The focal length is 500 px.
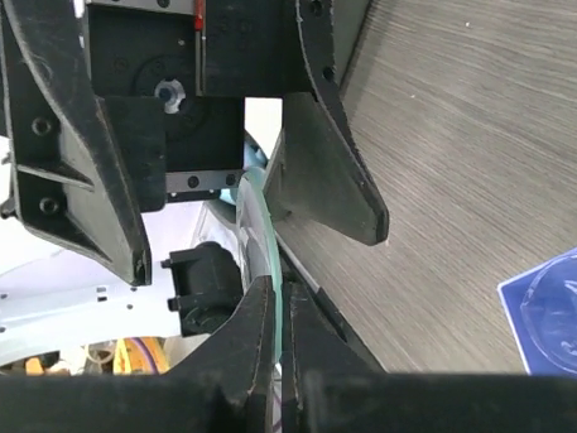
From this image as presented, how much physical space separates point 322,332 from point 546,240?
11.14 inches

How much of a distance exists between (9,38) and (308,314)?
14.5cm

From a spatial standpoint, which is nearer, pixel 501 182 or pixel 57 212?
pixel 57 212

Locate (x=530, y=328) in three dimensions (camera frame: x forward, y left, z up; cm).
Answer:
(25.9, -12.9, -6.0)

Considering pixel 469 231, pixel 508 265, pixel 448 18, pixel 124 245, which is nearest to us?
pixel 124 245

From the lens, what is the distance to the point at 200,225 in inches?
32.30

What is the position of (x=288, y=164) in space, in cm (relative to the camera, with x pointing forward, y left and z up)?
(23.7, 0.0, 2.4)

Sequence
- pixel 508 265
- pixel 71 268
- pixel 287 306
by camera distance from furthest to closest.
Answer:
pixel 71 268
pixel 508 265
pixel 287 306

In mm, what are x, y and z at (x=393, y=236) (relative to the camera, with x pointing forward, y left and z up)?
(451, -95, -19)

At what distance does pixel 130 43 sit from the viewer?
0.705 ft

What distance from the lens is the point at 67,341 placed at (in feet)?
1.441

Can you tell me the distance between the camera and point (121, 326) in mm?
450

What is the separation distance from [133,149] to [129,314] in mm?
277

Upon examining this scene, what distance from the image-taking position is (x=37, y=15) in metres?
0.165

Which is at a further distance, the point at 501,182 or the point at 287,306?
the point at 501,182

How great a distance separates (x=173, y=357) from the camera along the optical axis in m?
0.760

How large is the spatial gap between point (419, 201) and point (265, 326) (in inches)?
13.70

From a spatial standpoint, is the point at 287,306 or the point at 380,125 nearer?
the point at 287,306

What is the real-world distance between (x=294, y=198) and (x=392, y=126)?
26.3 cm

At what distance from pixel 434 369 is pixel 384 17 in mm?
339

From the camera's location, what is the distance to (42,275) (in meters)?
0.450

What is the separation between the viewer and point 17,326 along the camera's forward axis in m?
0.419

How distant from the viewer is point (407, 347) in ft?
1.378
